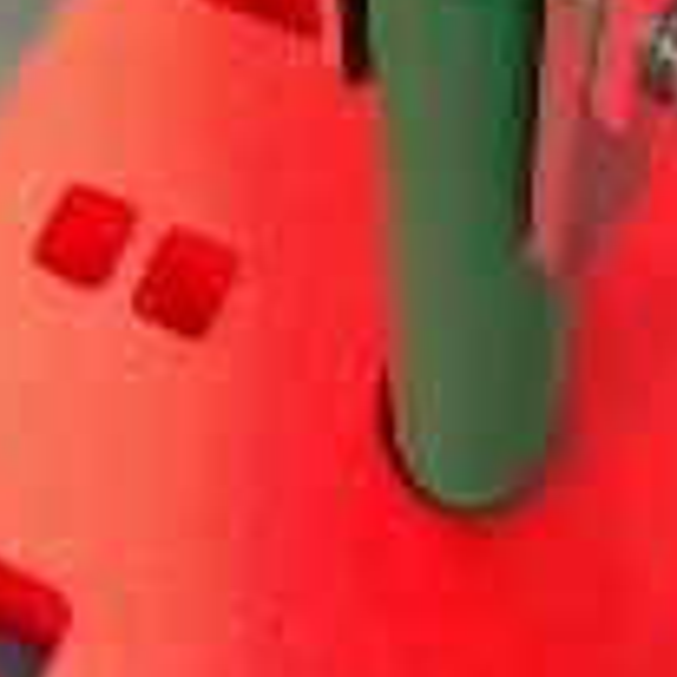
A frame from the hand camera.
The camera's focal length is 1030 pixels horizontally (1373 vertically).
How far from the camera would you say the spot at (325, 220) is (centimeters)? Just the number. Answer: 22.1
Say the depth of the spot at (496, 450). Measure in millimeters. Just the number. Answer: 177
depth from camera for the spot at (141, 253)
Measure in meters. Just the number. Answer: 0.220
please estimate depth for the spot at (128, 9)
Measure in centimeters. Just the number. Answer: 25.0
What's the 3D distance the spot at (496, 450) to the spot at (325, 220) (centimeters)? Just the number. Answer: 6.3
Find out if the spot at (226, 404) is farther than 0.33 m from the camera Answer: No
